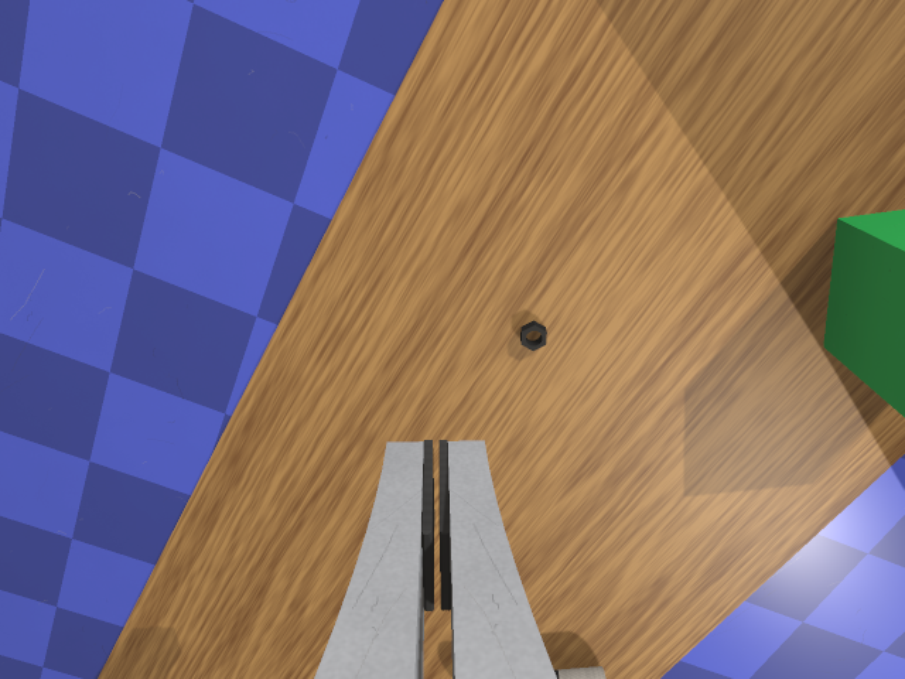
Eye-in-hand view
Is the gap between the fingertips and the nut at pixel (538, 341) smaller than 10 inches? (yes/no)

yes

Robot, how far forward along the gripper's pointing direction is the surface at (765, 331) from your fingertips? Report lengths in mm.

In the pointing direction, the distance still to close between the jaws and the surface at (765, 331) is 127 millimetres.

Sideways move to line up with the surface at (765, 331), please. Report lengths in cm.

Compared with the fingertips, the surface at (765, 331) sits off to the side by 12.8 centimetres to the right.

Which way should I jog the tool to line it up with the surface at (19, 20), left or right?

Horizontally, the surface at (19, 20) is offset from the gripper to the left.

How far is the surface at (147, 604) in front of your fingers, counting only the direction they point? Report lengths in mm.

The approach-axis offset between the TCP and the surface at (147, 604) is 137 millimetres.

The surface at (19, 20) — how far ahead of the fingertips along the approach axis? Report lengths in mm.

In the pointing direction, the distance still to close between the jaws and the surface at (19, 20) is 142 millimetres.

